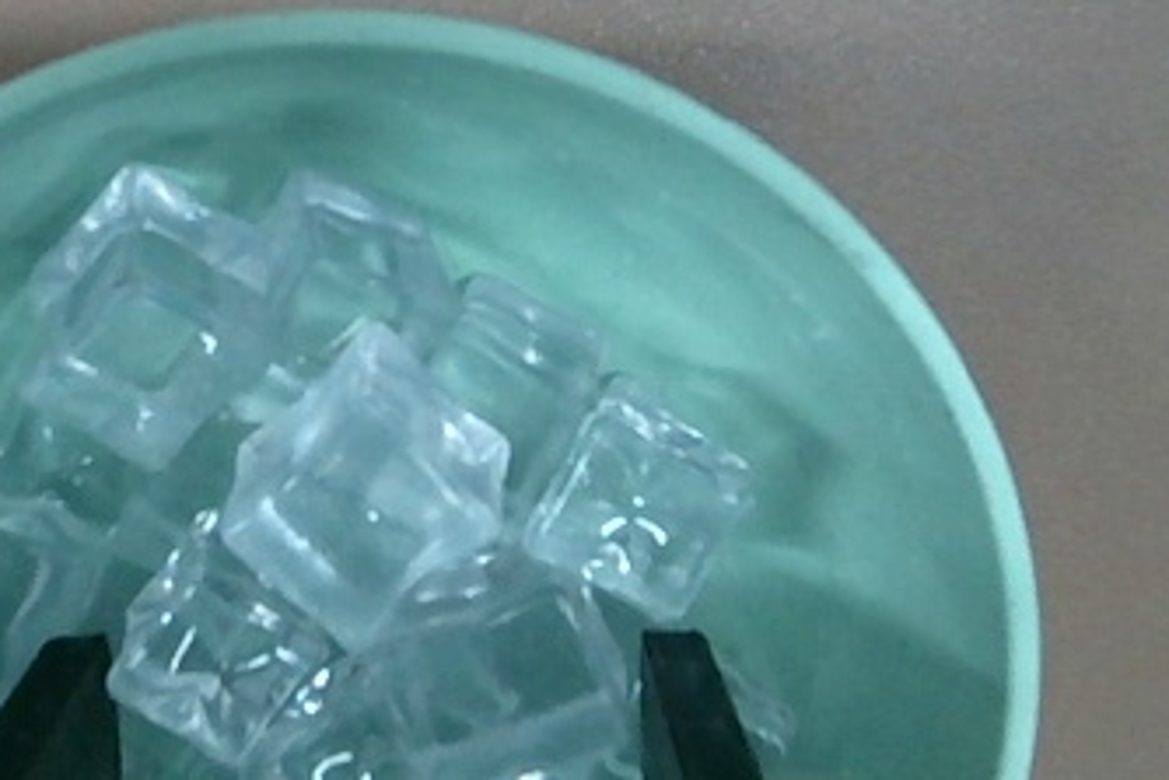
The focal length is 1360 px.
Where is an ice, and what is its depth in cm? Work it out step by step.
Location: (362, 480)
Opposite edges: (277, 588), (452, 402)
Apparent span = √((452 - 277)² + (588 - 402)²) = 255 px
Real span ≈ 2.9 cm
Distance from the camera = focal length · real span / apparent span = 1360 · 2.9 / 255 = 15.5 cm
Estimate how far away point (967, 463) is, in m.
0.137
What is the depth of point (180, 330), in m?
0.153
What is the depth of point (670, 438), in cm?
15.7
